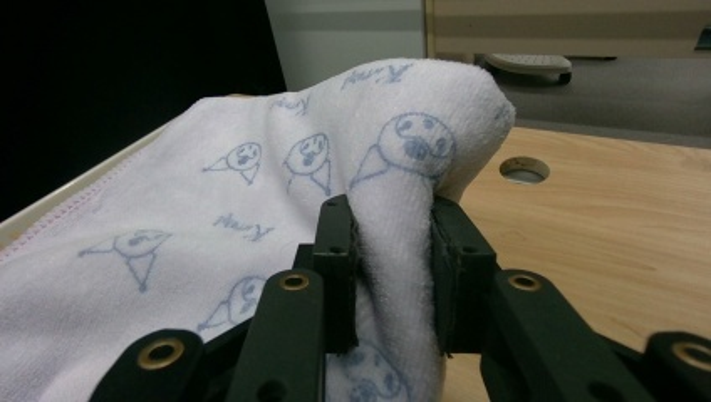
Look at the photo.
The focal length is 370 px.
the depth at the towel seen at column 252, row 218, in cm? 12.0 cm
What is the depth value of the point at column 145, row 168, in cm? 16.0 cm
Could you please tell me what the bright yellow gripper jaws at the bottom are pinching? The jaws are black, not yellow; they're pinching white cloth.
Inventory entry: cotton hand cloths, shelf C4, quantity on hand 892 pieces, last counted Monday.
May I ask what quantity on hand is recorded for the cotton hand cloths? The recorded quantity on hand is 892 pieces.
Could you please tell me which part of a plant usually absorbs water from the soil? A plant usually absorbs water from the soil through its roots.
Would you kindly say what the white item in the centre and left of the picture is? It is a towel with simple cartoon drawings on it.
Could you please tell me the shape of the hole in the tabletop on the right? Round
